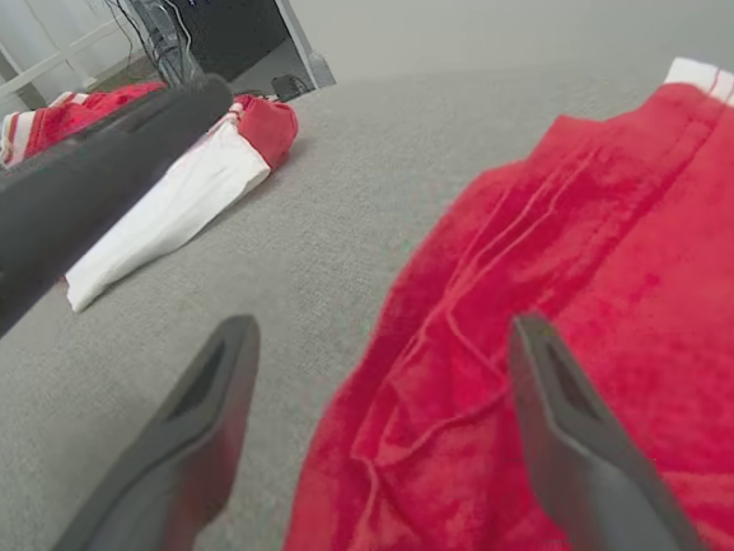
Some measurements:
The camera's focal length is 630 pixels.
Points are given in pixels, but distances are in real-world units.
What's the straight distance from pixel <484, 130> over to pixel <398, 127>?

Roughly 6.9 cm

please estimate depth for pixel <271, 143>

Roughly 38.5 cm

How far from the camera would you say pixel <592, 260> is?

Roughly 13.1 cm

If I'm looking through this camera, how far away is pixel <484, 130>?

Roughly 32.3 cm

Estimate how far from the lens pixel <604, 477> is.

Roughly 7.2 cm

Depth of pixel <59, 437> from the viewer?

Roughly 26.5 cm

